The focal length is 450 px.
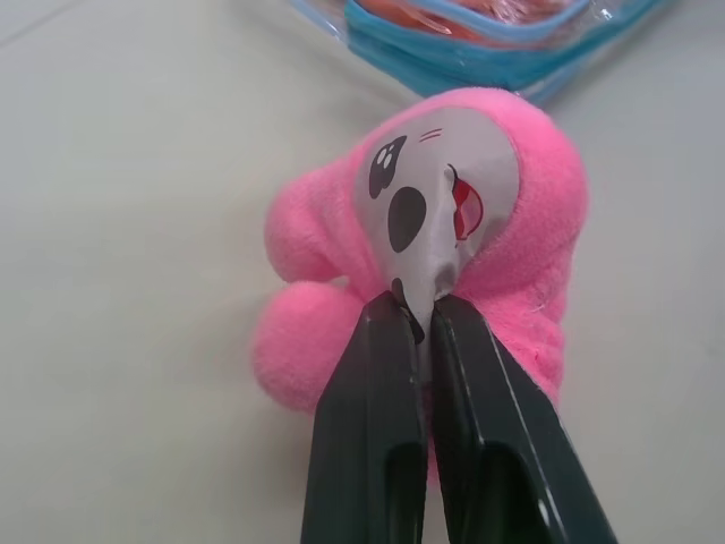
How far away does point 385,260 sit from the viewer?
94 mm

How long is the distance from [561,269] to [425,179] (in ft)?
0.127

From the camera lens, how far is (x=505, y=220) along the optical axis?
0.087m

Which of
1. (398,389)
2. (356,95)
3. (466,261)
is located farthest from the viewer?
(356,95)

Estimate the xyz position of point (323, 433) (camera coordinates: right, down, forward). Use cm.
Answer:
(-0.5, 2.2, 6.0)

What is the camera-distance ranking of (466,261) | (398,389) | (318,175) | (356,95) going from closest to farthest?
(398,389), (466,261), (318,175), (356,95)

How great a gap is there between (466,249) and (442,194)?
0.040 feet

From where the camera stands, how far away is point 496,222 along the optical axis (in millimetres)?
87

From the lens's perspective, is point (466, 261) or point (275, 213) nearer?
point (466, 261)

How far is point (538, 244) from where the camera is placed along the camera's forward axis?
92mm

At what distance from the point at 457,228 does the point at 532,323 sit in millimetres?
32

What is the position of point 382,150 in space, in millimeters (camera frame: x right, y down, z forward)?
(5, -28, 103)

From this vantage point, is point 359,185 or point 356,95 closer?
point 359,185

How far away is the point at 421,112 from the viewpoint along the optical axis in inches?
3.96

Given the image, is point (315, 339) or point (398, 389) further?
point (315, 339)

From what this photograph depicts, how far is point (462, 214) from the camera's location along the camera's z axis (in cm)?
8.8

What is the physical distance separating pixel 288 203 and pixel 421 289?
0.187 ft

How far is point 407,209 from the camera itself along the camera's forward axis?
0.090 metres

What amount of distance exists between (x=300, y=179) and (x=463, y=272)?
0.197 feet

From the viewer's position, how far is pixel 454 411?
65 mm

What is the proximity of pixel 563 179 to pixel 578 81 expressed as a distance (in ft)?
0.487

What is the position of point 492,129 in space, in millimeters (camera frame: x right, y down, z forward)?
(26, -29, 88)

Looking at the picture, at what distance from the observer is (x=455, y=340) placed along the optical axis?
0.232 feet
